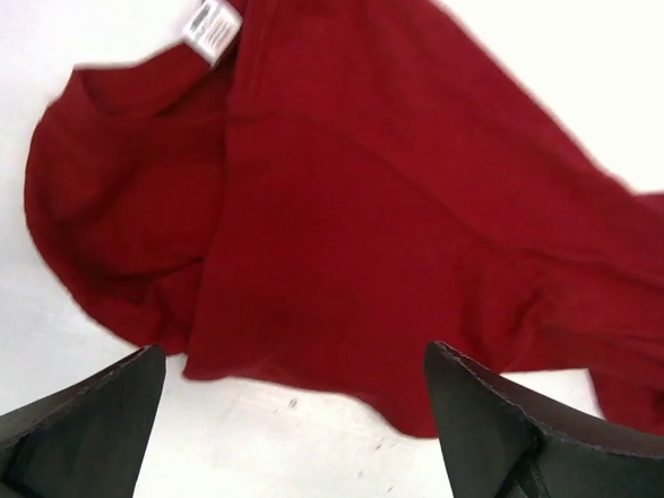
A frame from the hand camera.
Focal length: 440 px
[request] can u tell if the small white label near x=213, y=29 is left or right of gripper
[reply] left
